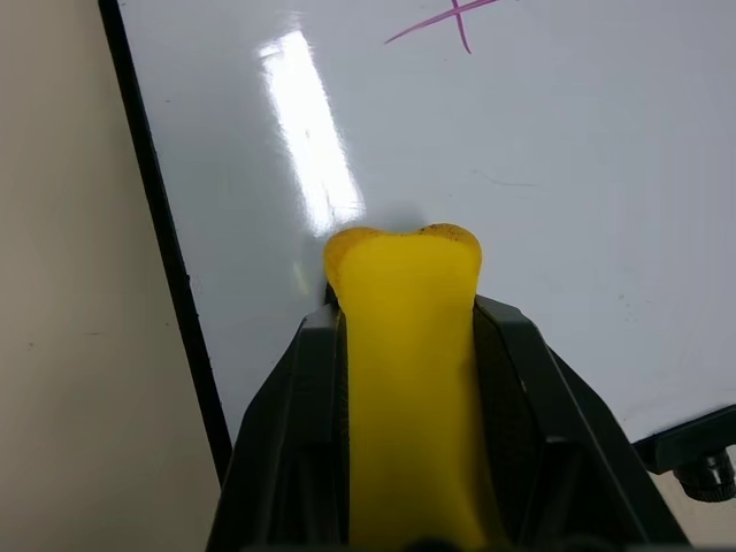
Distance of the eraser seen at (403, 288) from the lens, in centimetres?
approx. 9.2 centimetres
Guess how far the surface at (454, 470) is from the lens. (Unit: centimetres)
approx. 8.0 centimetres
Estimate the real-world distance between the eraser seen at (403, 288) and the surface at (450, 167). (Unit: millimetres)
approx. 46 millimetres
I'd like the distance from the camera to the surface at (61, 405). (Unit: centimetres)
approx. 10.1 centimetres
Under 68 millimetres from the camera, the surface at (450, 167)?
no
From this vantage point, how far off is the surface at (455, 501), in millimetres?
approx. 78 millimetres
